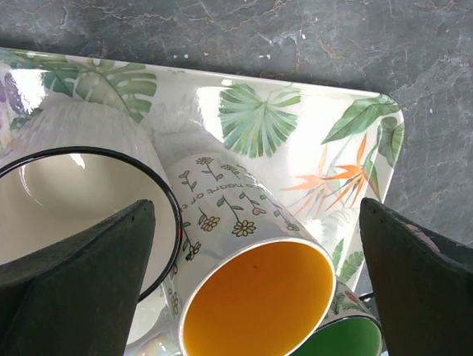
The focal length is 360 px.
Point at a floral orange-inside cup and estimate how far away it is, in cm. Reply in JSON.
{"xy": [250, 283], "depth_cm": 24.2}
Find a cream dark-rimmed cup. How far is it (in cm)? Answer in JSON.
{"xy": [77, 166], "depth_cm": 22.6}
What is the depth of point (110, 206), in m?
0.240
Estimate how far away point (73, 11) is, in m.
0.205
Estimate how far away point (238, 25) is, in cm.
24.6
